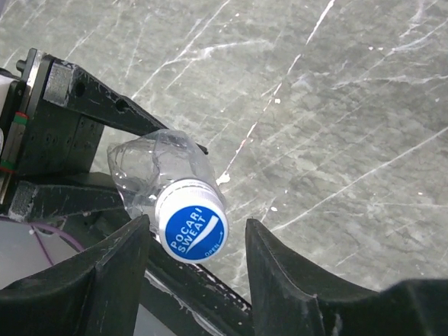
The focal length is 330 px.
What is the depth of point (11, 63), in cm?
59.0
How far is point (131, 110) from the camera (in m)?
0.201
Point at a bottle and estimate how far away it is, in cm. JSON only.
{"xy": [158, 164], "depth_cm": 18.8}
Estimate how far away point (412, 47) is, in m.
0.372
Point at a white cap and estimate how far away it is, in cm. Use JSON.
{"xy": [190, 211], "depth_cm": 13.4}
